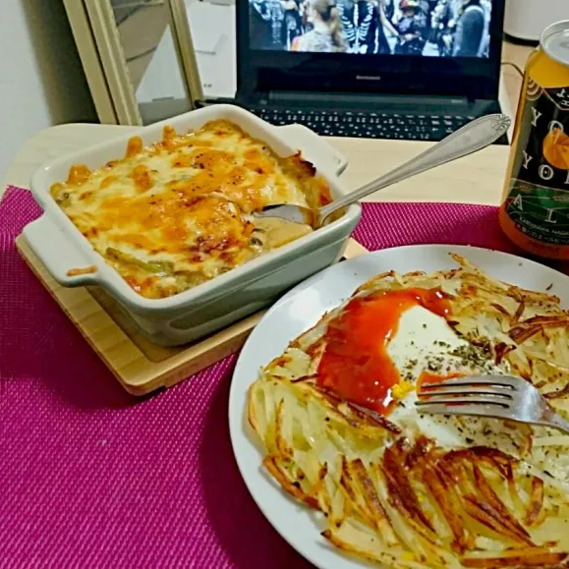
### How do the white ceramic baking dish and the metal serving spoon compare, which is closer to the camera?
The white ceramic baking dish

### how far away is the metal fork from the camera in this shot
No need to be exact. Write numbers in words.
Forty-nine centimetres

